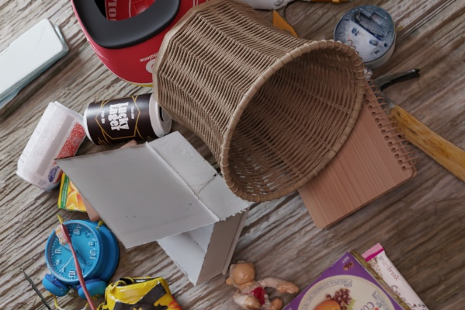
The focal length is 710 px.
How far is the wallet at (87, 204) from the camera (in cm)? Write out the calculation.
Endpoints: (130, 140), (89, 219)
Real size ~ 14.0 cm
Size in the image = sqrt((130 - 89)**2 + (219 - 140)**2) = 89 px
Distance = focal length * real size / size in the image = 710 * 14.0 / 89 = 111.7 cm
